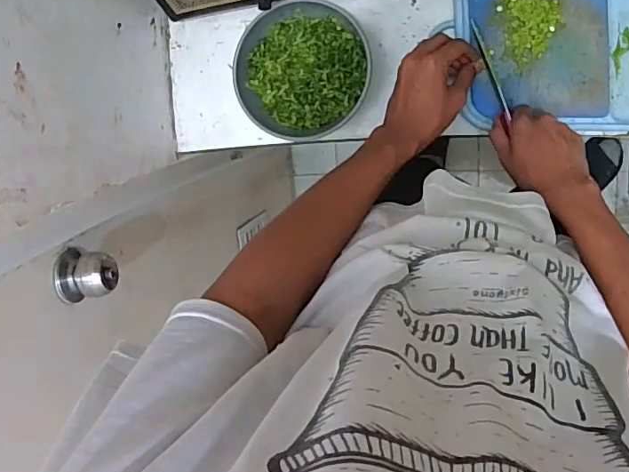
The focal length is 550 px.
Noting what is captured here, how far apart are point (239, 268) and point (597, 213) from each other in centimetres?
32.4

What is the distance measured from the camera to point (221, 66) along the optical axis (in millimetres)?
696

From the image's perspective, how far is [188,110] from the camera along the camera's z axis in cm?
72.1

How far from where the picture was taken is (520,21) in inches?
22.00

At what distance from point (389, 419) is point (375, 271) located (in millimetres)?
162

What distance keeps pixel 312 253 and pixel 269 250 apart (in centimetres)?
4.0

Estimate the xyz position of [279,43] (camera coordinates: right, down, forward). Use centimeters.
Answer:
(-4.9, -22.4, 61.9)

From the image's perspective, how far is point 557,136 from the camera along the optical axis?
1.723ft

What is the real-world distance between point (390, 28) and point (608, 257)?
0.379 meters

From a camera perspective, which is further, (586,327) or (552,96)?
(552,96)

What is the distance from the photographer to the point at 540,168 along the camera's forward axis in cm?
51.4

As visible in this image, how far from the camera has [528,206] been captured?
47.1cm

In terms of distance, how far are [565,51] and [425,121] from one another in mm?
203

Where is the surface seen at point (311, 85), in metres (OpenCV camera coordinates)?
(-0.008, -0.174, 0.626)

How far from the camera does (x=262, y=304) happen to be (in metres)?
0.399

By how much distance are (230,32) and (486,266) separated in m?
0.477

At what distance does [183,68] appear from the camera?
2.319 feet

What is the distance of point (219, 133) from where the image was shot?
28.37 inches

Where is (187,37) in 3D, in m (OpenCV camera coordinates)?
(-0.182, -0.264, 0.695)
